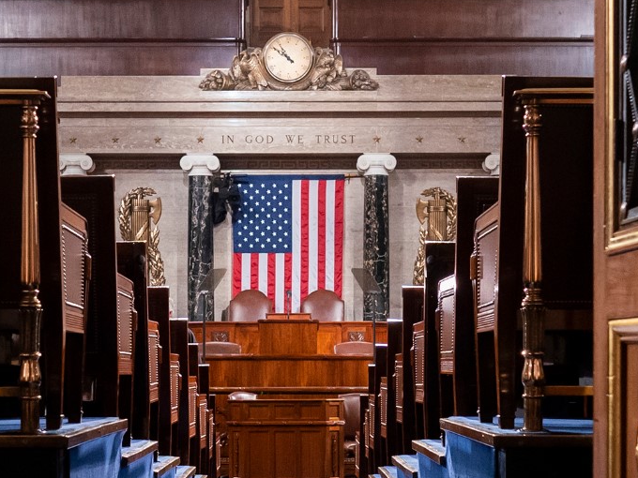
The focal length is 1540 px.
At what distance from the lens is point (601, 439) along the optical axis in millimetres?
2495

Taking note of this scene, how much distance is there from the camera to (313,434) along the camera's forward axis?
1124 cm

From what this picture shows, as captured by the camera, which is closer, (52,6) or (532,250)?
(532,250)

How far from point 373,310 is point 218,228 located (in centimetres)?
174

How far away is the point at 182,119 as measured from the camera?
15.1 m

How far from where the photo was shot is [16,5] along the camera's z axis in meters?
14.8

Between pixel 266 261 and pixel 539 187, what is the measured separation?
36.4 feet

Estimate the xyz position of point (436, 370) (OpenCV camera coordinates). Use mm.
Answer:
(488, 546, 6424)

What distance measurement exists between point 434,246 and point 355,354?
216 inches

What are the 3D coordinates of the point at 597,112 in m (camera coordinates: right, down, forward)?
(0.47, -0.22, 2.62)

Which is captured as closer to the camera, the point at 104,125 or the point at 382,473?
the point at 382,473

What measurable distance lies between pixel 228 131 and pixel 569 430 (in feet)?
36.7

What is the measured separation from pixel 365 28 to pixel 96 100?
9.00 ft

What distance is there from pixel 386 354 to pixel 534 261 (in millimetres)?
5171

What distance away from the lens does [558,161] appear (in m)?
4.25

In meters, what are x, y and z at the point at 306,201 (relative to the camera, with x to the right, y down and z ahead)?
(-0.13, -0.38, 15.21)

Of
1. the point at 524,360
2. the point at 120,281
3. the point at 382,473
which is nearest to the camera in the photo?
the point at 524,360

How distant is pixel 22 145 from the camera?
161 inches

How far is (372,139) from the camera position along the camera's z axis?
15110 millimetres

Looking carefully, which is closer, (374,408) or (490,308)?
(490,308)

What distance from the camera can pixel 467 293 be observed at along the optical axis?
17.7 feet

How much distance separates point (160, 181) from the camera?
49.9 feet

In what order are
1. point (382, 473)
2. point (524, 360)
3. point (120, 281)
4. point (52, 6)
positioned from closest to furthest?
1. point (524, 360)
2. point (120, 281)
3. point (382, 473)
4. point (52, 6)
